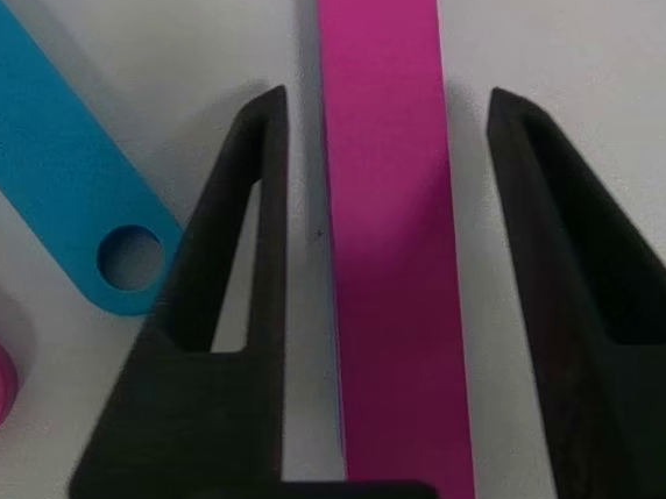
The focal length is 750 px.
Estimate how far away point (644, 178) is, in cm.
14.0
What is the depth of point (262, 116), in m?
0.115
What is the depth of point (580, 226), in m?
0.099
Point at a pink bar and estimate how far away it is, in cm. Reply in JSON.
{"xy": [402, 366], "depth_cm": 12.1}
